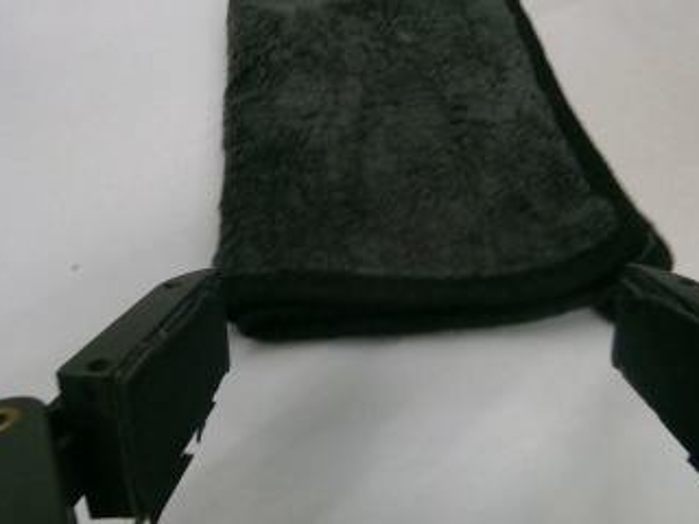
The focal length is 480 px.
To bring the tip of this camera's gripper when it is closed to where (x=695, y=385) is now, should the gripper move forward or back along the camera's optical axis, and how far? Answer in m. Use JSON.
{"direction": "back", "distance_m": 0.040}

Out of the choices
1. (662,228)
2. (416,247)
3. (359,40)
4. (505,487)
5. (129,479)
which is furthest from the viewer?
(359,40)

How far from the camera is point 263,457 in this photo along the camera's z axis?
0.456 feet

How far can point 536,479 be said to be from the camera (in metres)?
0.136

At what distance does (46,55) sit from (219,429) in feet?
0.676

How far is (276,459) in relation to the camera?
0.138 metres

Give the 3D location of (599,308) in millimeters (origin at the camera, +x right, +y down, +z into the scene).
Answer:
(90, 17, 165)

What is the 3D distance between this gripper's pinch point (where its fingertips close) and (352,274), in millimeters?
40

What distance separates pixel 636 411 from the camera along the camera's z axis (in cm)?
14.7

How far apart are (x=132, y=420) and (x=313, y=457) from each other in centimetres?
8.3

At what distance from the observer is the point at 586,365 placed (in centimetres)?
15.5

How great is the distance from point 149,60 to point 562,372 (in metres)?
0.231

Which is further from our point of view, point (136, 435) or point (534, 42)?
point (534, 42)

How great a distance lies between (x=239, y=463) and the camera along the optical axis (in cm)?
13.8

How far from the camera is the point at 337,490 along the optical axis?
0.134 m

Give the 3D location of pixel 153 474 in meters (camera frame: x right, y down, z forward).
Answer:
(-0.029, 0.032, 0.072)

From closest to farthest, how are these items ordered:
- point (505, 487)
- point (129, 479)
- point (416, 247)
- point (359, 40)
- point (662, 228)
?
point (129, 479), point (505, 487), point (416, 247), point (662, 228), point (359, 40)

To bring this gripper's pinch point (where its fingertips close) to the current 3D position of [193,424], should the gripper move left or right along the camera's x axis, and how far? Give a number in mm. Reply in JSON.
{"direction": "left", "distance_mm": 42}

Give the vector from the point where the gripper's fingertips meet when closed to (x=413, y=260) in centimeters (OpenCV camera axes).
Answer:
(0.6, -0.8, 4.1)

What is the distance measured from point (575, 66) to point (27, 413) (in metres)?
0.271

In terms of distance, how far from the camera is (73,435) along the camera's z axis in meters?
0.064

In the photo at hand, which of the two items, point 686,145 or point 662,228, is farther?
point 686,145

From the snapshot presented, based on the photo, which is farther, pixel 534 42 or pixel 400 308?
pixel 534 42

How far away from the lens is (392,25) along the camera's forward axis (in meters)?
0.220

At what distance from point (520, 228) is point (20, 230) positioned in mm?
182

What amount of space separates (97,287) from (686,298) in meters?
0.170

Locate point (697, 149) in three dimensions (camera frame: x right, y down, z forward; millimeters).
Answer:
(163, -53, 212)
